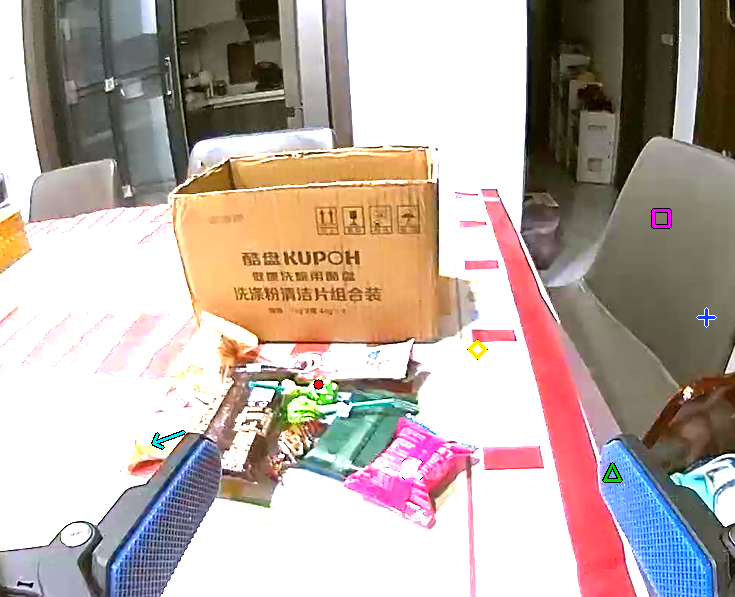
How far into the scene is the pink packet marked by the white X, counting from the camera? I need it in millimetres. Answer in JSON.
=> {"estimate_mm": 257}
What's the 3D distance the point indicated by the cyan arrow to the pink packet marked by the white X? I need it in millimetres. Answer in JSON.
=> {"estimate_mm": 182}
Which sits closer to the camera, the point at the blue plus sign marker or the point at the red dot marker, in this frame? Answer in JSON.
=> {"estimate": "point at the red dot marker"}
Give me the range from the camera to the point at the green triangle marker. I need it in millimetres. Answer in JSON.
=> {"estimate_mm": 95}
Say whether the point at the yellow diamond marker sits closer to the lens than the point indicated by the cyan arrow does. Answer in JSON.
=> {"estimate": false}
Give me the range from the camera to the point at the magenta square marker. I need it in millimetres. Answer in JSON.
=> {"estimate_mm": 687}
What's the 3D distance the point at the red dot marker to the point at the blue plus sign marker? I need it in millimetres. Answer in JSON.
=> {"estimate_mm": 597}
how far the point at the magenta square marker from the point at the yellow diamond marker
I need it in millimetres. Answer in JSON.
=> {"estimate_mm": 543}
